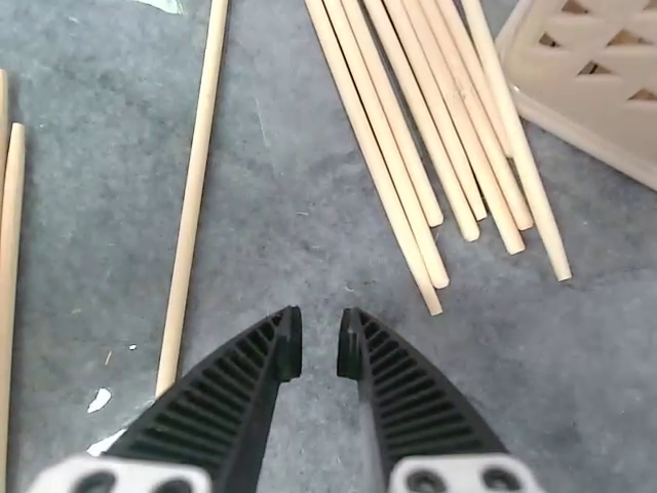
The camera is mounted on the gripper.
Prompt: Is point column 582, row 134 less than 8 inches out from the lens? (yes/no)
Response: Yes

Prompt: dist point column 569, row 23 to point column 86, row 190? I need it in inches. Reply in plain English.
Response: A string stretched from point column 569, row 23 to point column 86, row 190 would measure 6.6 inches.

Prompt: What's the camera's distance to point column 31, row 475? I need it in inches. Reply in plain English.
Response: The distance between the camera and point column 31, row 475 comes out to 6.3 inches.

Prompt: What's the depth to point column 555, row 428? I need it in inches. Reply in plain English.
Response: In camera coordinates, point column 555, row 428 has a depth of 6.2 inches.

Prompt: How do point column 569, row 23 and point column 86, row 190 compare, which is closer to the camera? Reply in plain English.
Response: Of point column 86, row 190 and point column 569, row 23, the one nearer the lens is point column 569, row 23.

Prompt: how far apart point column 582, row 134 and point column 86, row 289
I need it in inches. Reply in plain English.
Response: Point column 86, row 289 lies at a distance from point column 582, row 134 of about 7.3 inches.

Prompt: What is the distance between the camera and point column 319, row 24? I need it in inches. Reply in plain English.
Response: The distance from the camera to point column 319, row 24 is 6.9 inches.

Prompt: Calculate the distance from point column 31, row 475 to point column 319, row 24. I need it in inches. Reply in plain English.
Response: A straight line from point column 31, row 475 to point column 319, row 24 would be 7.6 inches long.

